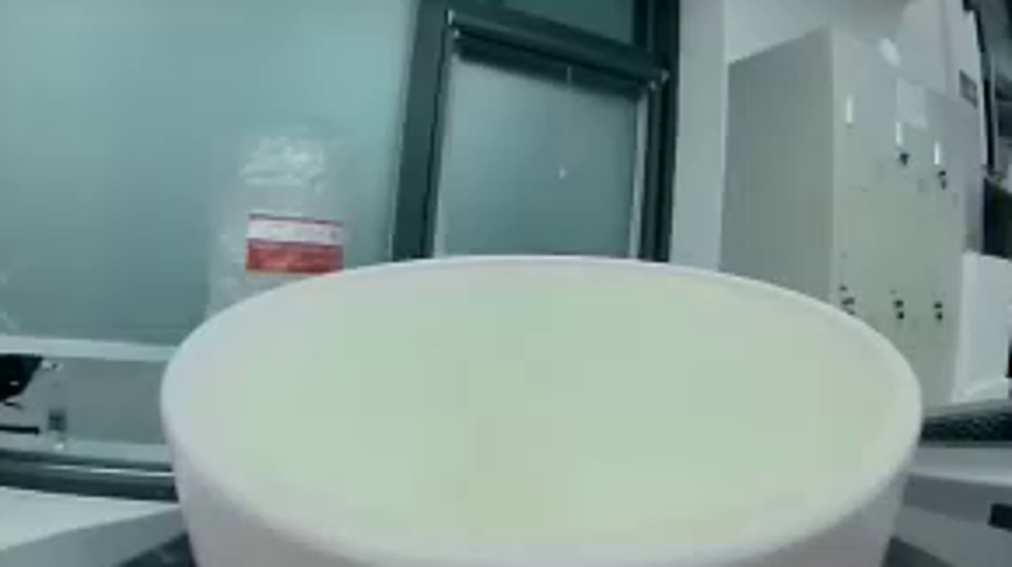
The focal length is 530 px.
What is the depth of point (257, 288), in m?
0.850
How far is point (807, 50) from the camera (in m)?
1.351
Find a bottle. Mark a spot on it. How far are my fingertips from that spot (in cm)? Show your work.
Where the fingertips would meet: pixel (564, 490), depth: about 11.0 cm
Bottle: pixel (288, 243), depth: about 87.0 cm
Ahead = object depth - fingertip depth = 87.0 - 11.0 = 76.0 cm
Right of the fingertips: about -42.2 cm
Down from the fingertips: about -6.1 cm
Total distance = sqrt(ahead^2 + right^2 + down^2) = sqrt(76.0^2 + (-42.2)^2 + (-6.1)^2) = 87.1 cm
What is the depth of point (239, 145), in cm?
83.8
